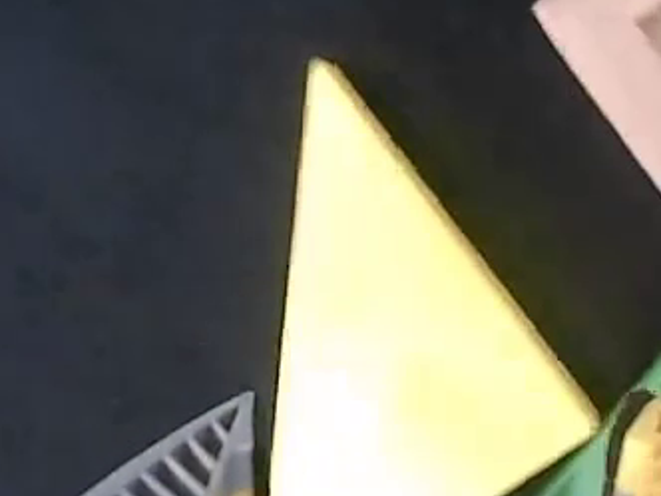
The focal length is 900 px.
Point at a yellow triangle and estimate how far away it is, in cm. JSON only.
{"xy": [425, 401], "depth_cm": 13.3}
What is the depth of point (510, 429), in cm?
13.0
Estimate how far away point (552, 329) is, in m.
0.136
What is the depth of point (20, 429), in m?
0.170
